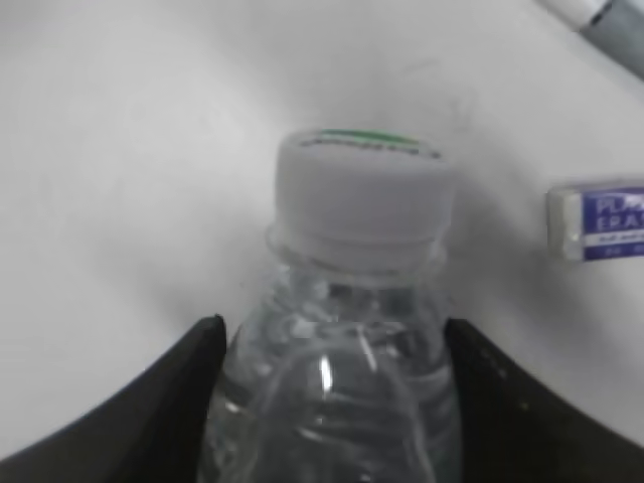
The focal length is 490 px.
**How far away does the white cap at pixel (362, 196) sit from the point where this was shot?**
In this image, the depth of the white cap at pixel (362, 196) is roughly 0.151 m.

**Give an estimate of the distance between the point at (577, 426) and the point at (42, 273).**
A string stretched from the point at (577, 426) to the point at (42, 273) would measure 0.160 m.

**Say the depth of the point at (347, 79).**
From where the picture was taken, the point at (347, 79) is about 0.151 m away.

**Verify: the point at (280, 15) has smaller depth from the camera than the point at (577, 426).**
no

